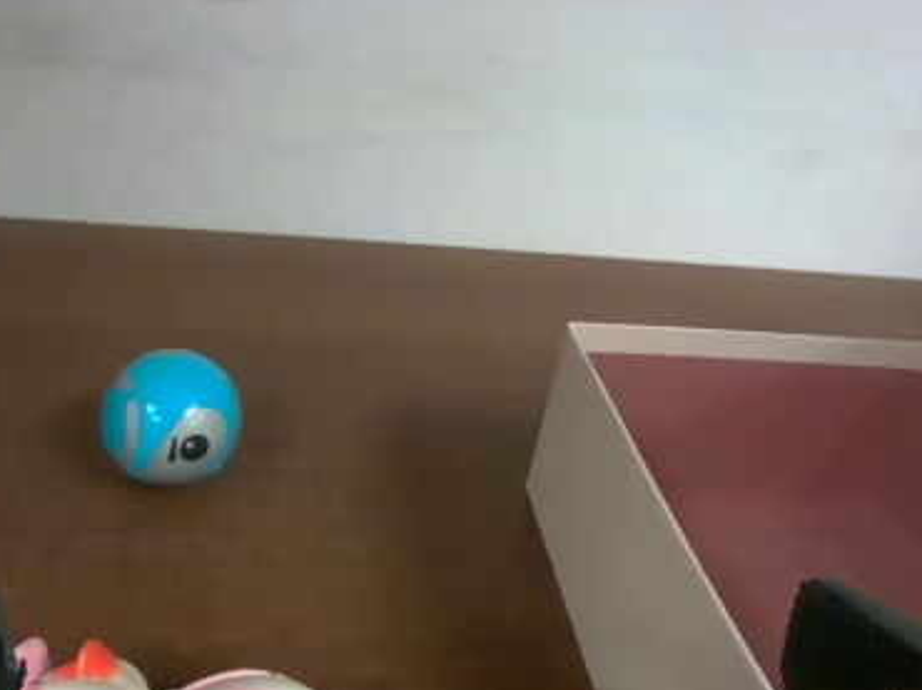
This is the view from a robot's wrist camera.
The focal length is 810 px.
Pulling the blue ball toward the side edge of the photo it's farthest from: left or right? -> right
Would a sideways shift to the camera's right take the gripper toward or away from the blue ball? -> away from
